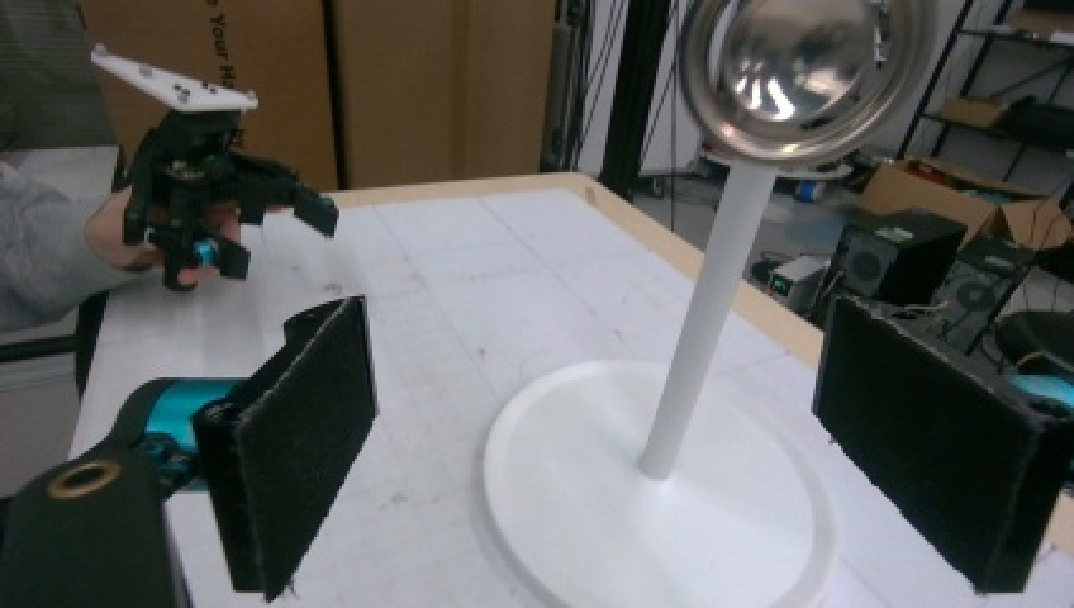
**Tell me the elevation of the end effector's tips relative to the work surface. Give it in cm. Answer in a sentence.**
The drop is 19.7 cm.

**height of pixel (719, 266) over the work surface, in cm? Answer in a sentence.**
It's 15.5 cm up.

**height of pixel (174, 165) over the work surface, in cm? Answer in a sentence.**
It's 12.0 cm up.

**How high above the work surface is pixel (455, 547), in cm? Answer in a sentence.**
It's 0.0 cm up.

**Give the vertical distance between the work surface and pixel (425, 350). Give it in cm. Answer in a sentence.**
It's 0.0 cm up.

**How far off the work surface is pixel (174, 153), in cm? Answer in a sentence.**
Its height is 12.9 cm.

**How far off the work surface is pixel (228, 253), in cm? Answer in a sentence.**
It's 9.1 cm up.

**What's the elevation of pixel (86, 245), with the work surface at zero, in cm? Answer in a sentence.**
It's 5.6 cm up.

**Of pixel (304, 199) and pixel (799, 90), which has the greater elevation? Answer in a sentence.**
Pixel (799, 90) is higher.

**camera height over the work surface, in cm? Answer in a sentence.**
It's 26.0 cm up.

